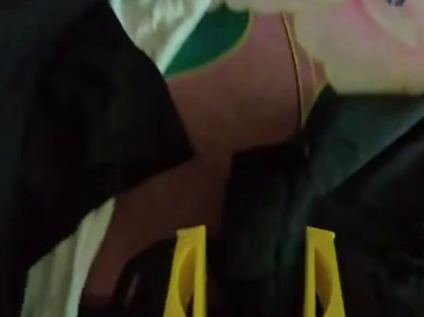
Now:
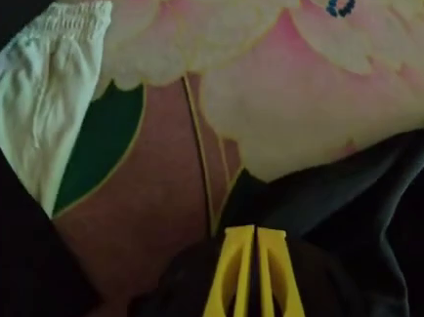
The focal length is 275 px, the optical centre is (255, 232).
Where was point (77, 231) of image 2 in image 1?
[183, 93]
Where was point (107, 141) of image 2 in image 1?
[219, 38]
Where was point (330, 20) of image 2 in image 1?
[387, 6]
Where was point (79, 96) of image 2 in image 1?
[198, 0]
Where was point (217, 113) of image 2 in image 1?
[307, 41]
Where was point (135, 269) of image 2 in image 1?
[232, 134]
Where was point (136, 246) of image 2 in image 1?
[236, 116]
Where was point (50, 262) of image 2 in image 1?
[155, 106]
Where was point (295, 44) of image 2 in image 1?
[363, 14]
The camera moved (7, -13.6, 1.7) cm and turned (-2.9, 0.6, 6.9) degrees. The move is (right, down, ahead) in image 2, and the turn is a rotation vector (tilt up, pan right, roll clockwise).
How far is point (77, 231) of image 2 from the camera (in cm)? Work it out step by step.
Match in image 1: (183, 93)
Lens distortion: too large to triangulate
Depth by eye ≈ 21.8 cm
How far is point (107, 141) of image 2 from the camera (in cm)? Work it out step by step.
Match in image 1: (219, 38)
Lens distortion: too large to triangulate
Depth by eye ≈ 23.0 cm
